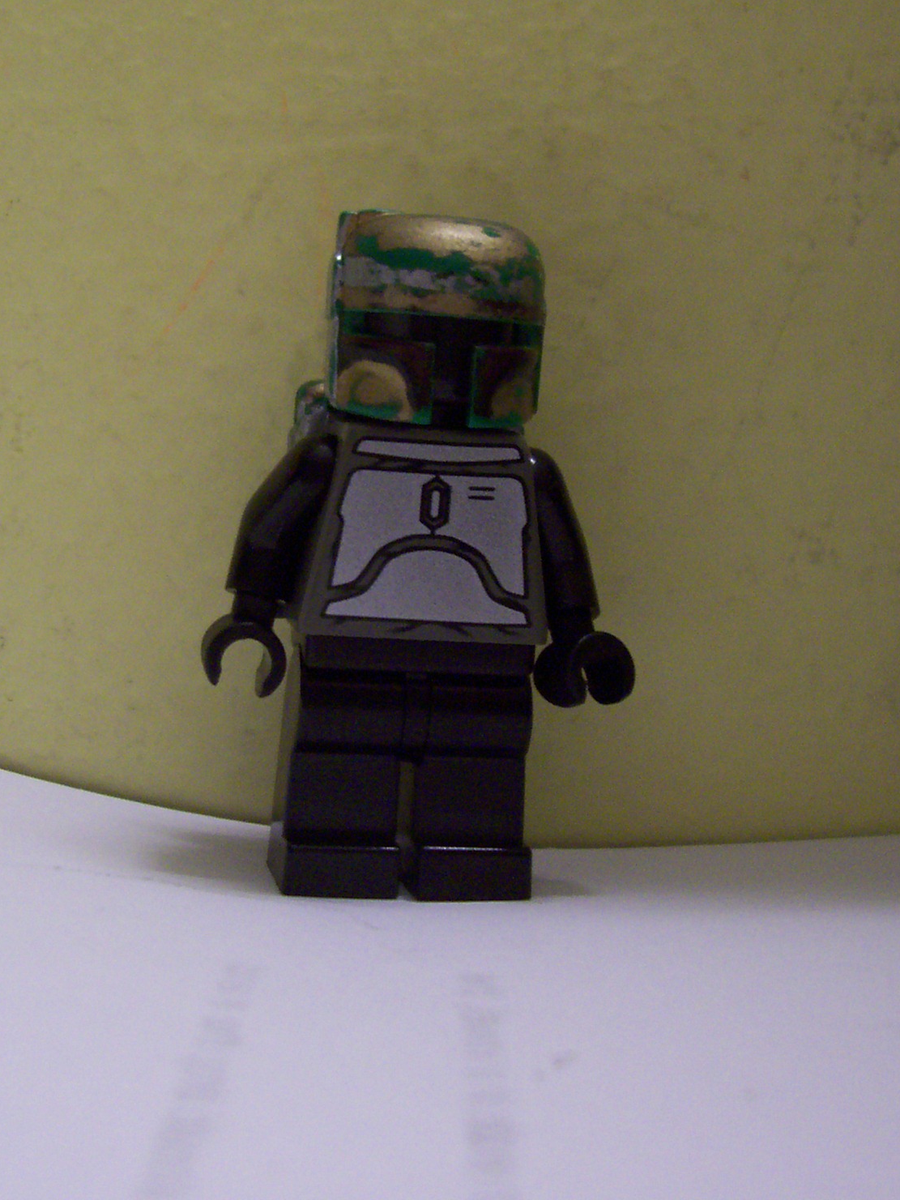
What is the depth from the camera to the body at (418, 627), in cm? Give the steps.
Opposite edges: (418, 428), (418, 898)
True size across the line of sight ≈ 3.0 cm
Size in pixels = 898 − 428 = 470 px
Focal length ≈ 1830 px
Depth = focal length × true size ÷ size in pixels = 1830 × 3.0 ÷ 470 = 11.7 cm
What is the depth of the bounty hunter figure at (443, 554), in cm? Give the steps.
Opposite edges: (344, 213), (504, 900)
True size across the line of sight ≈ 4.6 cm
Size in pixels = √((504 − 344)² + (900 − 213)²) = 705 px
Depth = focal length × true size ÷ size in pixels = 1830 × 4.6 ÷ 705 = 11.9 cm
